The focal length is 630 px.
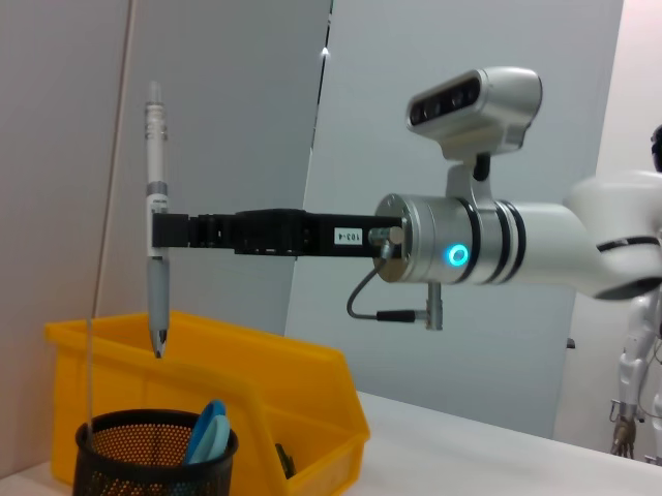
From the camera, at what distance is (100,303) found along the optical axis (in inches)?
21.59

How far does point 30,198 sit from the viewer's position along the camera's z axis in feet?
1.52

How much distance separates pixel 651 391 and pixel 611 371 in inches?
12.45

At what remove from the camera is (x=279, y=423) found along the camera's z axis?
0.53 metres

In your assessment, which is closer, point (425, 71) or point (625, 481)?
point (625, 481)

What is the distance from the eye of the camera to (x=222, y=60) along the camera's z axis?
0.66m

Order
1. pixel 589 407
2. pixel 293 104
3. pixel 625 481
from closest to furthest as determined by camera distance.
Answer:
pixel 625 481, pixel 293 104, pixel 589 407

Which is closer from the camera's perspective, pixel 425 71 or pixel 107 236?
pixel 107 236

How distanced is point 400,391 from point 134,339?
468 mm

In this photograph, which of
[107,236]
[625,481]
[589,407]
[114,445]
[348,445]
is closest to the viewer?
[114,445]

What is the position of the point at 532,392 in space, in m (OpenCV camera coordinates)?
(0.291, 0.199, 0.890)

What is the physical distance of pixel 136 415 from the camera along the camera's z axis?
0.37 meters

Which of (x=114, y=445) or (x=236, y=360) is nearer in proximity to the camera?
(x=114, y=445)

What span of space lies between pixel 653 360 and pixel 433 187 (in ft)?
5.32

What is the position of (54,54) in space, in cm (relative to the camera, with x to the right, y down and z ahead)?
(-19.5, -14.2, 45.9)

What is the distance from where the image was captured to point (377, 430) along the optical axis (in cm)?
70.6

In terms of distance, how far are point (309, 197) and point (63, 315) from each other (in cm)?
46.4

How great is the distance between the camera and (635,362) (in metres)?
2.17

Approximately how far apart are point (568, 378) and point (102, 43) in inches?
96.76

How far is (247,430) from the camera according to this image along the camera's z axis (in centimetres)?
39.7

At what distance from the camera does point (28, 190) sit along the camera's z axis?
1.509ft

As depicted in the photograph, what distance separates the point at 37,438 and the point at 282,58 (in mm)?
511

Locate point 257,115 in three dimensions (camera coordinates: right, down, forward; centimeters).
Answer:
(-8.0, -16.1, 74.9)
